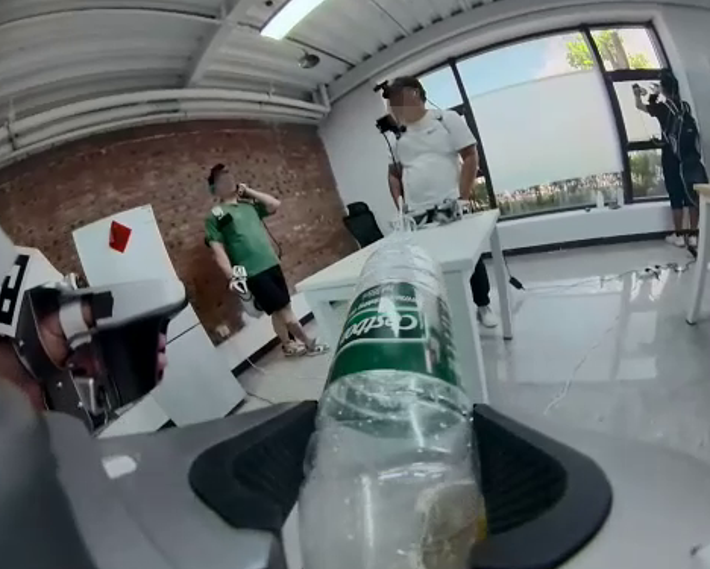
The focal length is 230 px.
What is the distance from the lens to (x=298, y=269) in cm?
276.6

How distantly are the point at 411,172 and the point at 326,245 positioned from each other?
2.025 meters

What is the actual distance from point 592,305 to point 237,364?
2.713 metres

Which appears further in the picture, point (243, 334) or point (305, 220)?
point (305, 220)

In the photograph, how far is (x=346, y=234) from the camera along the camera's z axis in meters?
3.359

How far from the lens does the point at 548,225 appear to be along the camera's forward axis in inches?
72.19

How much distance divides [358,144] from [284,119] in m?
1.018

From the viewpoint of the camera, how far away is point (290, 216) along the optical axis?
8.944 feet

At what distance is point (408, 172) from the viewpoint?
1203mm

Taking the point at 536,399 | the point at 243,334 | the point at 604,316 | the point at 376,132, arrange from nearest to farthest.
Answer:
the point at 536,399 < the point at 604,316 < the point at 243,334 < the point at 376,132

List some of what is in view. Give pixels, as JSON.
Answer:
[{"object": "brick wall", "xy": [134, 187]}]

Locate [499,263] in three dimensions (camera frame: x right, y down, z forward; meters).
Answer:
(0.730, -0.115, 1.010)

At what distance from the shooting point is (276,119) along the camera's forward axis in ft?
8.157

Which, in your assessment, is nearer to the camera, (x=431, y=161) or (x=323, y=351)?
(x=431, y=161)

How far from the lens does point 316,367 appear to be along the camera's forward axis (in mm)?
1433

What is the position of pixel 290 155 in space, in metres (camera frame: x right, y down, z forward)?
(-0.862, -1.635, 2.733)

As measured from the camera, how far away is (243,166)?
230.8 cm

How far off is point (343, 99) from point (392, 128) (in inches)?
89.28
